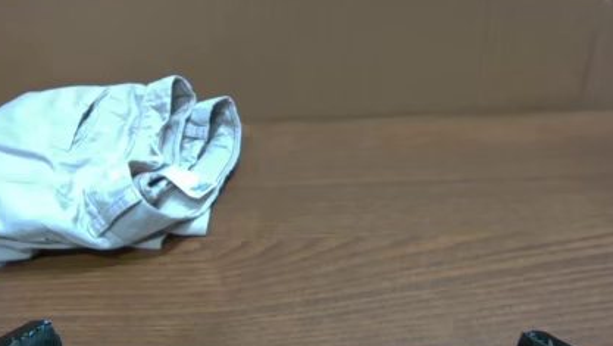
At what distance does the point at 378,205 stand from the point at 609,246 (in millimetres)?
188

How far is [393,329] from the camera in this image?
31.6cm

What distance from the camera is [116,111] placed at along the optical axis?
492 mm

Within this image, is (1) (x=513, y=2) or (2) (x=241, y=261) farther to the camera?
(1) (x=513, y=2)

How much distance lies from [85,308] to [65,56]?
367 mm

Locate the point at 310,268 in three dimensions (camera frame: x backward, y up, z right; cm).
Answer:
(-37.1, -7.4, 0.3)

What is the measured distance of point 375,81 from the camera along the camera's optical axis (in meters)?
0.61

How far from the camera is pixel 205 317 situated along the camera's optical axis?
1.072 ft

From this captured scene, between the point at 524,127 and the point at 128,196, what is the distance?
0.47 metres

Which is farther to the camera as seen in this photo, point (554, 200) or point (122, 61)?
point (122, 61)

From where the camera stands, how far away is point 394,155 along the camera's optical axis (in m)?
0.53

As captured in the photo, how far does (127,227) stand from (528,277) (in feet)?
1.00

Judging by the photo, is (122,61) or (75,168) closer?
(75,168)

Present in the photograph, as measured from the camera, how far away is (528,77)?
618 millimetres

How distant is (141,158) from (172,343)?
7.87 inches

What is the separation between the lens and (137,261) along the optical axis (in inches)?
14.98

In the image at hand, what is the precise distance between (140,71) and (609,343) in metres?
0.54

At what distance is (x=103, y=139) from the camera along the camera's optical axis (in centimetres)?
46.3

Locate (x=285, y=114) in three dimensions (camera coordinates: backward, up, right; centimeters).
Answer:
(-62.4, 7.6, -2.7)

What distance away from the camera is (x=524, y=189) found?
1.527 ft

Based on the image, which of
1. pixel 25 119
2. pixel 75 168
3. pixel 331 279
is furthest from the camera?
pixel 25 119

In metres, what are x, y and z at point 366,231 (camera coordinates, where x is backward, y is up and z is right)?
(-0.410, -0.050, 0.051)

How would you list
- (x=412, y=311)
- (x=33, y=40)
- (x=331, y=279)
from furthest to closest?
(x=33, y=40) → (x=331, y=279) → (x=412, y=311)
